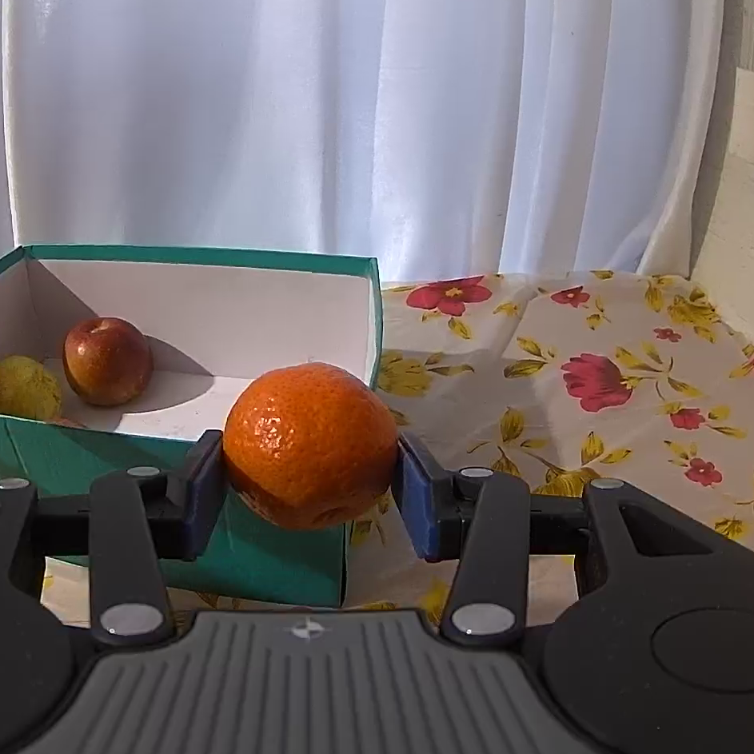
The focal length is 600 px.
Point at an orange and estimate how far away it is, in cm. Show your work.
Location: (309, 441)
Opposite edges: (226, 462), (395, 430)
Size in pixels = √((395 − 226)² + (462 − 430)²) = 172 px
Actual size ≈ 3.7 cm
Depth = focal length × actual size ÷ size in pixels = 600 × 3.7 ÷ 172 = 12.9 cm
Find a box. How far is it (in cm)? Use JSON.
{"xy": [221, 318], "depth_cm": 44.8}
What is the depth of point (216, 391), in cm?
45.2
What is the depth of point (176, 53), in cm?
48.9
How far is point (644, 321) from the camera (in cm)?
54.5
